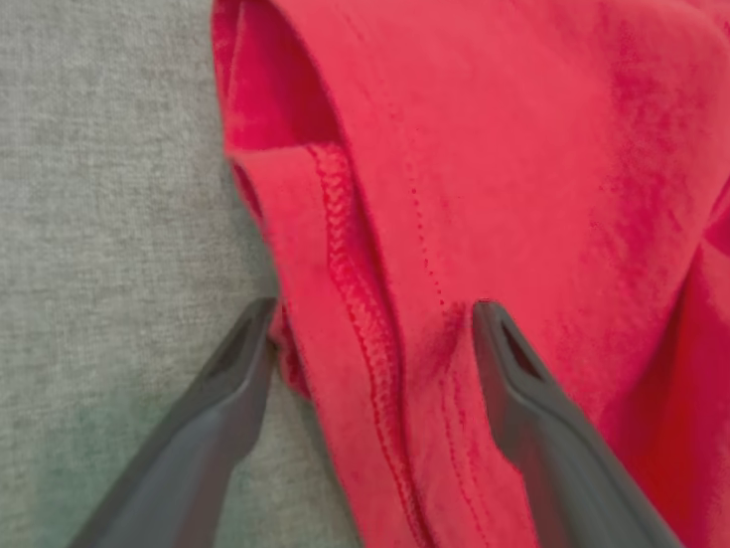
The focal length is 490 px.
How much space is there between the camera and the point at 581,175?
127 millimetres

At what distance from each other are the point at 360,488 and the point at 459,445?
2.4 centimetres

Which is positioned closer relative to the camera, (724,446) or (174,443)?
(174,443)

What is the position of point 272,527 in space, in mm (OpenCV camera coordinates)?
(-18, 50, 94)

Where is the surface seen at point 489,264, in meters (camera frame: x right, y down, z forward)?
(0.028, -0.002, 0.111)

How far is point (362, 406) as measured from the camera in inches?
3.71

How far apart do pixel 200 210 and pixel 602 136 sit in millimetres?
105

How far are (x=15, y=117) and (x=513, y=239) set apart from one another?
0.107 m

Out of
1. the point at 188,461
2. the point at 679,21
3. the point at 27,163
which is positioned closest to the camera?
the point at 188,461

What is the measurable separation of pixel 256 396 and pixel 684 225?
0.119 metres

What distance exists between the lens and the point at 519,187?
0.116m

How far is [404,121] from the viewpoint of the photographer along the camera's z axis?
0.098m

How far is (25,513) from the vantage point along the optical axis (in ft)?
0.255

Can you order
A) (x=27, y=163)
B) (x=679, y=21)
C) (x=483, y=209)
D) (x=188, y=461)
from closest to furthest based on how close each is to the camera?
(x=188, y=461) → (x=27, y=163) → (x=483, y=209) → (x=679, y=21)

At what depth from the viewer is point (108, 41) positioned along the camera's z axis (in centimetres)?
10.2

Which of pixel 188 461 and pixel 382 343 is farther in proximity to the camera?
pixel 382 343

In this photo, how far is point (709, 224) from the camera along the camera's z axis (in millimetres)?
144

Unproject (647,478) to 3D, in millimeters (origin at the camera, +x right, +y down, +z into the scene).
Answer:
(75, 55, 127)

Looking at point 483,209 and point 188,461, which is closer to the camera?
point 188,461

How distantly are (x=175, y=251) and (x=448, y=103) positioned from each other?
6.5cm

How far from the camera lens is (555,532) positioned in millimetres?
64

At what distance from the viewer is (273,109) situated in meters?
0.104
